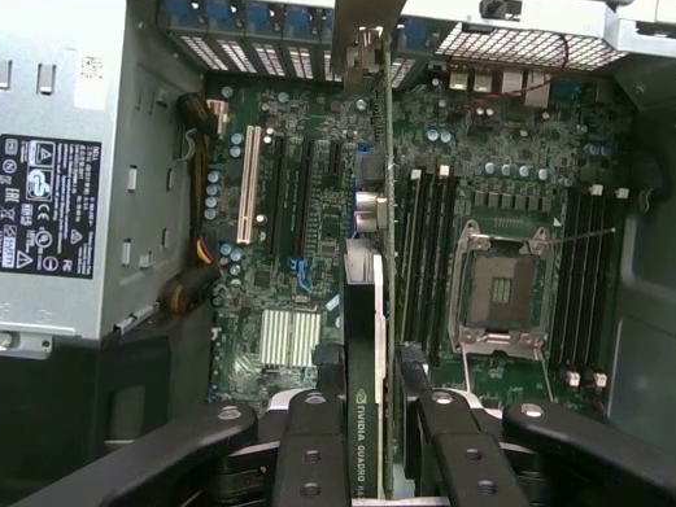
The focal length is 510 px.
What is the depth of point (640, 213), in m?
0.380
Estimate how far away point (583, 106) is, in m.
0.389
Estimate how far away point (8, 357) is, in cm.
23.7
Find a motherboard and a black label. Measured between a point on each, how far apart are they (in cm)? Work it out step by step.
Motherboard: at (518, 166), depth ≈ 38.7 cm
Black label: at (43, 176), depth ≈ 23.4 cm
Difference in the image plane ≈ 27.0 cm
Depth difference = 38.7 - 23.4 = 15.3 cm
Total distance = √(difference in the image plane² + depth difference²) = √(27.0² + 15.3²) = 31.0 cm
